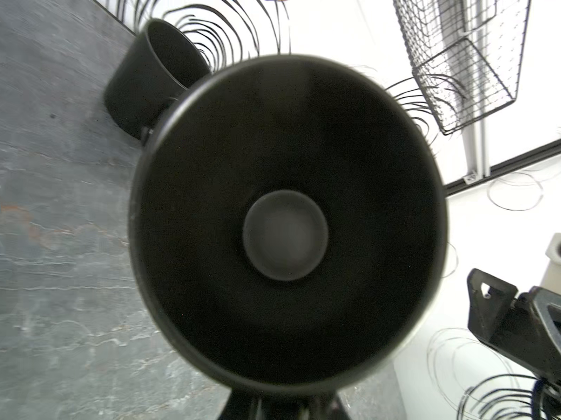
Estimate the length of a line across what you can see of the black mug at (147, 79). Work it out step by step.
True size ≈ 12.0 cm
Edge pixels: (111, 117), (187, 38)
Apparent size = √((187 - 111)² + (117 - 38)²) = 110 px
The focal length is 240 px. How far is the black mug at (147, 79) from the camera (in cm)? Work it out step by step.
Depth = focal length × true size / apparent size = 240 × 12.0 / 110 = 26.2 cm
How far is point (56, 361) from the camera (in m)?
0.169
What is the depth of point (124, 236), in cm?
23.4
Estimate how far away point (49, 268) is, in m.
0.183
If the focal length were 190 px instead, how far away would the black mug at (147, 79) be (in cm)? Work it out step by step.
Depth = focal length × true size / apparent size = 190 × 12.0 / 110 = 20.7 cm
